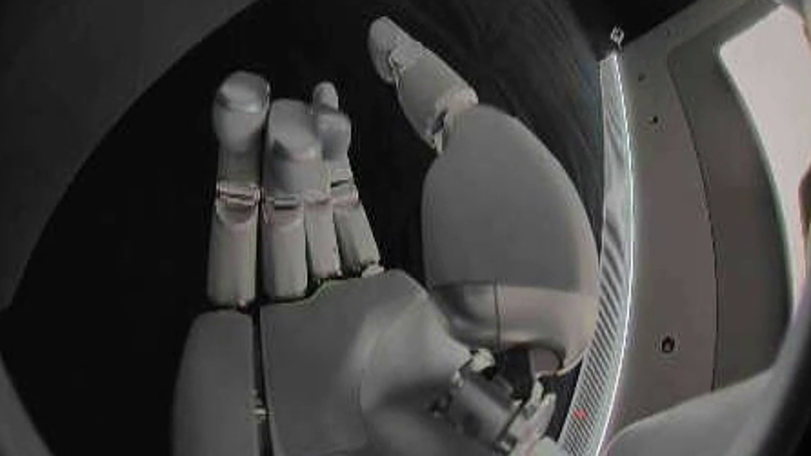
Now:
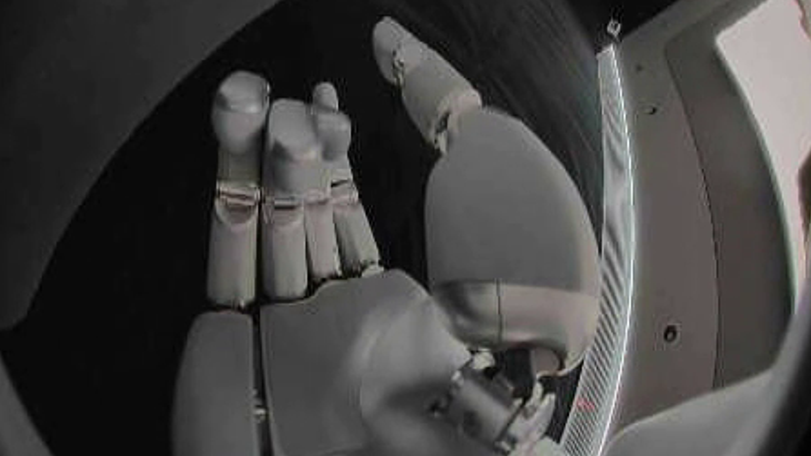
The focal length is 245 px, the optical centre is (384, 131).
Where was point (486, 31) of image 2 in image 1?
[488, 30]
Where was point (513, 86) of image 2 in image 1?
[514, 86]
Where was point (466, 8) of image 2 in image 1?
[468, 6]
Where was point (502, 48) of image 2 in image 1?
[504, 47]
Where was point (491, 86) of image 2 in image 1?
[492, 84]
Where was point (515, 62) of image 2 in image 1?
[516, 62]
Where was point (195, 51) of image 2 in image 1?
[187, 36]
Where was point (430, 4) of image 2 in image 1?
[431, 1]
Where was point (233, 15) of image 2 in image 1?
out of view
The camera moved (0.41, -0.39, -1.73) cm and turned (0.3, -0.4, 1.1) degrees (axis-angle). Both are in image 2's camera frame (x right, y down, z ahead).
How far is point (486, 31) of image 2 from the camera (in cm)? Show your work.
Match in image 1: (488, 30)
Lens distortion: too large to triangulate
Depth by eye ≈ 121.0 cm
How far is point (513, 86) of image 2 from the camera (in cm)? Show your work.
Match in image 1: (514, 86)
Lens distortion: too large to triangulate
Depth by eye ≈ 119.5 cm
